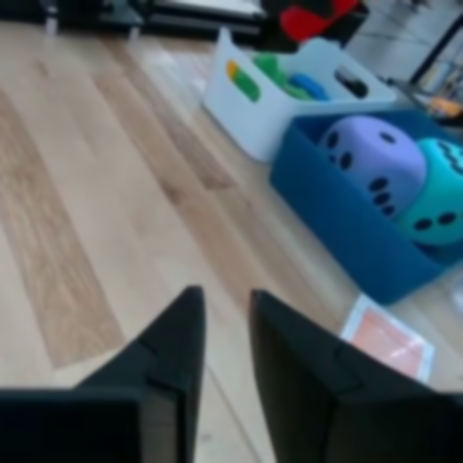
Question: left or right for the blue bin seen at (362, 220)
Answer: Pretty sure it's right.

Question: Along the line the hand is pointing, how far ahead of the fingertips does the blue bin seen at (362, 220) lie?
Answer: It's 9.1 inches.

